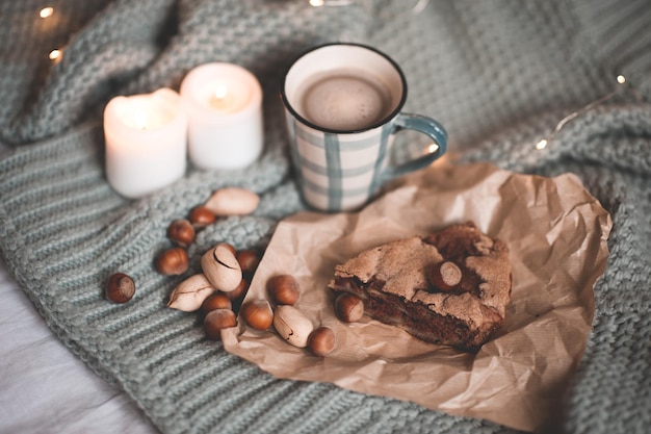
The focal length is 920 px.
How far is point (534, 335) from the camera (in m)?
0.606
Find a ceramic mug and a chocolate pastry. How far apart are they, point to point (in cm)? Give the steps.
Ceramic mug: pixel (349, 124), depth: about 65.5 cm
Chocolate pastry: pixel (435, 284), depth: about 61.6 cm
Offset in the image plane: about 12.4 cm
Depth offset = 65.5 - 61.6 = 3.9 cm
Total distance = sqrt(offset in the image plane^2 + depth offset^2) = sqrt(12.4^2 + 3.9^2) = 13.0 cm
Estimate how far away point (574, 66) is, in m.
0.754
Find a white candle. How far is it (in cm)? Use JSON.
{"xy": [145, 142], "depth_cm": 65.3}
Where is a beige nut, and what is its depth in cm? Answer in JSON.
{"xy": [233, 202], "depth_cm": 68.1}
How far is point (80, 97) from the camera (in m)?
0.704
